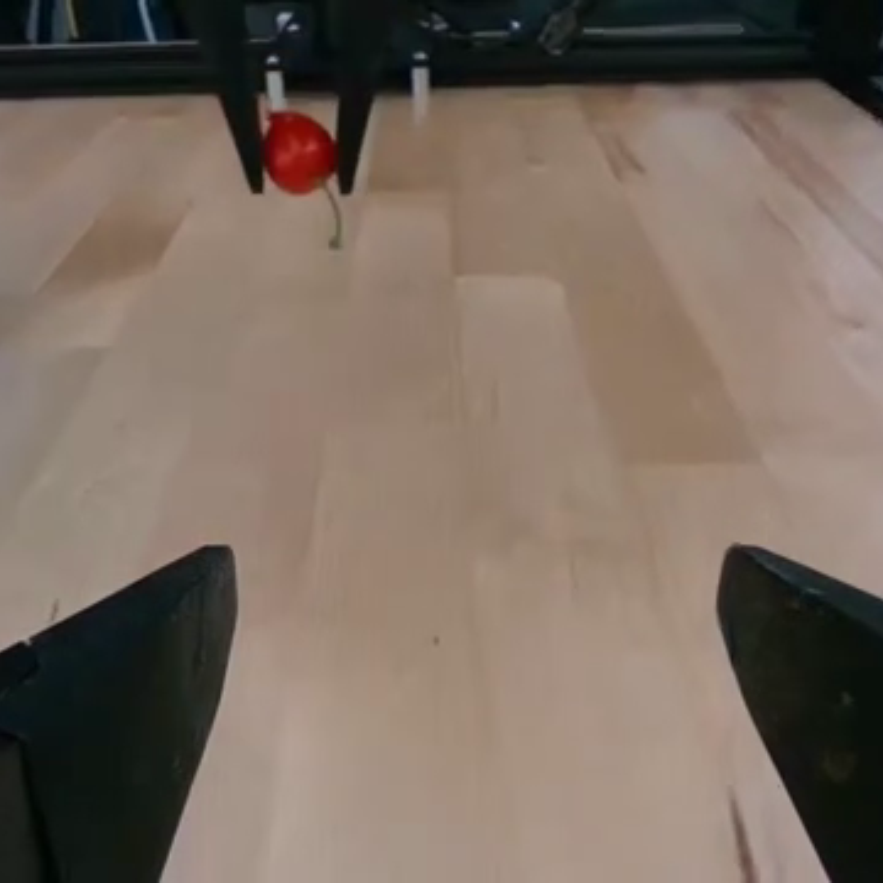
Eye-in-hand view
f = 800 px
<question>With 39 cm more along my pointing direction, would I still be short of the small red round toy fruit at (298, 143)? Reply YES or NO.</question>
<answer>NO</answer>
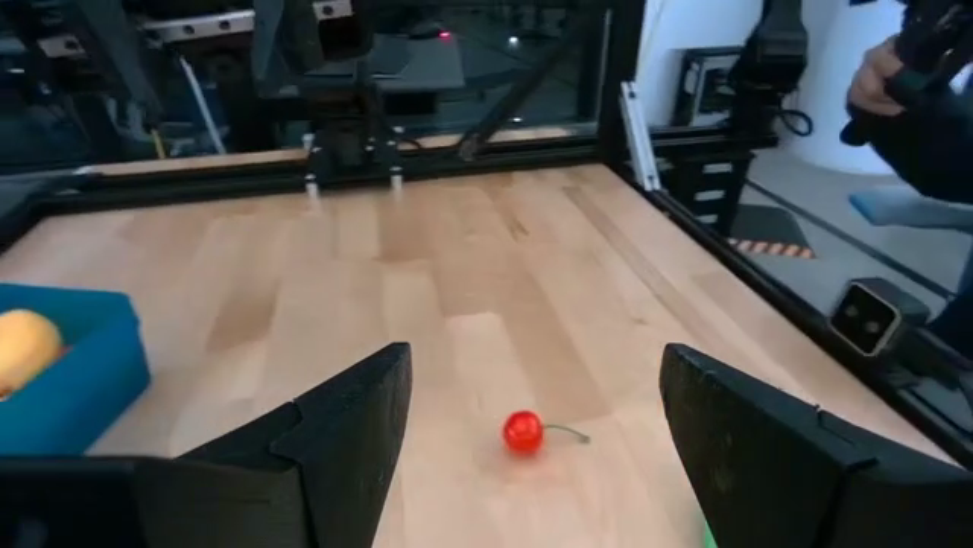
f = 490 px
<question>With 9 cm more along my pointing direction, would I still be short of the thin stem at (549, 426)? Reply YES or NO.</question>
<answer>YES</answer>
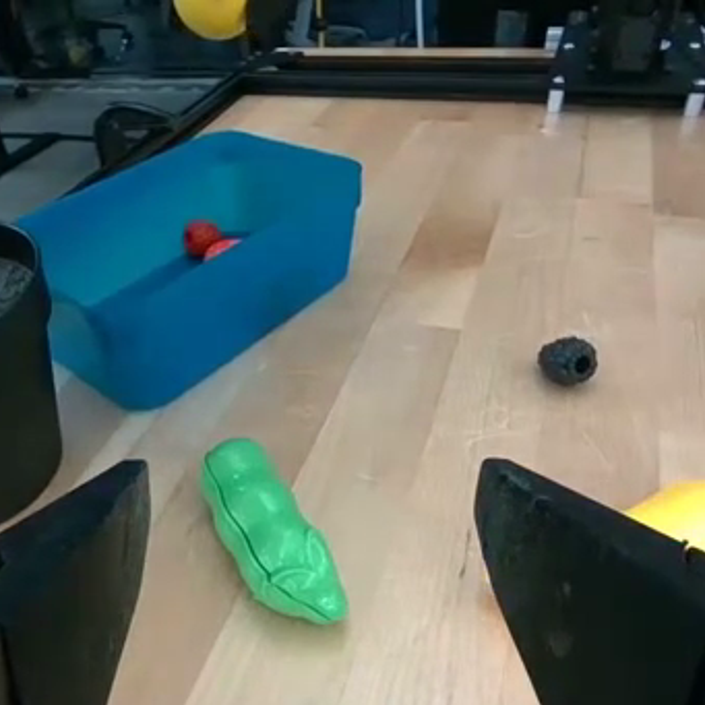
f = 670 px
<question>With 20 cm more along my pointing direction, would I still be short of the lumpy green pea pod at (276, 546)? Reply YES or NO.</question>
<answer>NO</answer>
